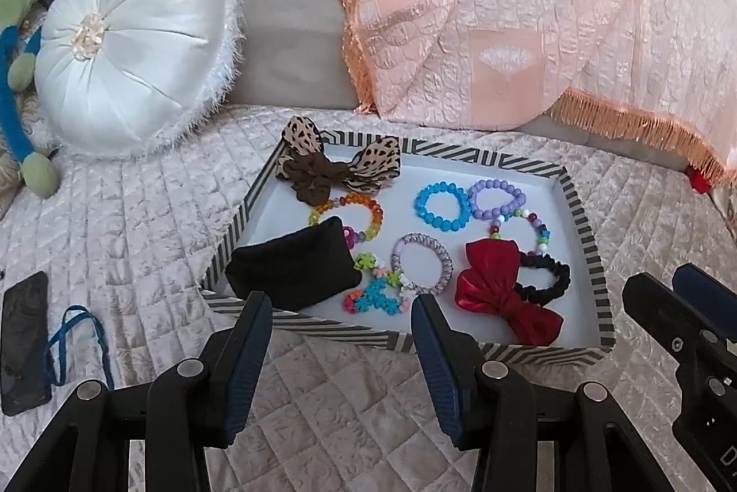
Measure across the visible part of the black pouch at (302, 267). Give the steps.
Physical size ≈ 9.4 cm
Endpoints: (233, 290), (349, 252)
Apparent size = √((349 - 233)² + (290 - 252)²) = 122 px
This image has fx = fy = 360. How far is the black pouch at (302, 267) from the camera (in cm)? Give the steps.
Distance from the camera = focal length · physical size / apparent size = 360 · 9.4 / 122 = 27.7 cm
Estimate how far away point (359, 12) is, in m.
0.394
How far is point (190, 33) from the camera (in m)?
0.373
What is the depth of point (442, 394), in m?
0.079
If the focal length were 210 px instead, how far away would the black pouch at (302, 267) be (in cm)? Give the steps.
Distance from the camera = focal length · physical size / apparent size = 210 · 9.4 / 122 = 16.2 cm
